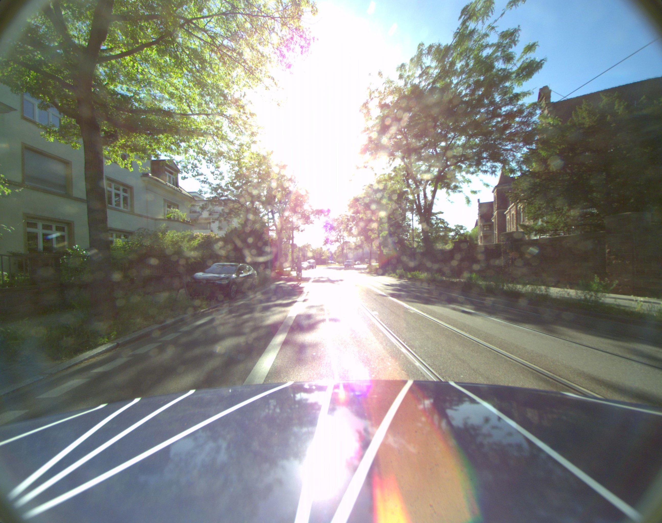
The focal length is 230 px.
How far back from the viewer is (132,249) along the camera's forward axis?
35.2 feet

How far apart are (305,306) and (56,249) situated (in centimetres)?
1322

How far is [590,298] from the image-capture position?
6.17 m

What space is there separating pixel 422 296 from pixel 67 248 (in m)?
18.4

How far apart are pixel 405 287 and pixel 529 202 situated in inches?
401

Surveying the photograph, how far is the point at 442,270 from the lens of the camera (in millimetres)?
20129

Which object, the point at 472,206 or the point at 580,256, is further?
the point at 472,206

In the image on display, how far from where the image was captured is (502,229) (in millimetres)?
55101

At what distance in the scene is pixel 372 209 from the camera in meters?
26.6

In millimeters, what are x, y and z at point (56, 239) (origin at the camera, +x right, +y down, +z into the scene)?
(-14176, -1269, 11955)

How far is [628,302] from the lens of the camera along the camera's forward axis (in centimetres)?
735

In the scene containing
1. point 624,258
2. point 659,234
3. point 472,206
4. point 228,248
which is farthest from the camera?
point 228,248

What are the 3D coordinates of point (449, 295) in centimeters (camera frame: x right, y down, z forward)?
(551, 149, 1092)

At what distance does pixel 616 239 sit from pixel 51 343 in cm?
1556

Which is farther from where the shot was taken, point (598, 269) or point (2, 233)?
point (2, 233)

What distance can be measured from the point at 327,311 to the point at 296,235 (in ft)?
114

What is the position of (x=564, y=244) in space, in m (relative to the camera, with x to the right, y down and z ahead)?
(9.88, -0.84, 9.88)

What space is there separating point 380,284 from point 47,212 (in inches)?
718

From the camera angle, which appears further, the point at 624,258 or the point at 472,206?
the point at 472,206

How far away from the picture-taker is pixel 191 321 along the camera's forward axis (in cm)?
710

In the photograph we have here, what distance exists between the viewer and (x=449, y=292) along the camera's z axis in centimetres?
1163

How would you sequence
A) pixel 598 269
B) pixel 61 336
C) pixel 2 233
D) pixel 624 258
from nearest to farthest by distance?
pixel 61 336
pixel 624 258
pixel 598 269
pixel 2 233

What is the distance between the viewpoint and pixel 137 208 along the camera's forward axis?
16861 millimetres
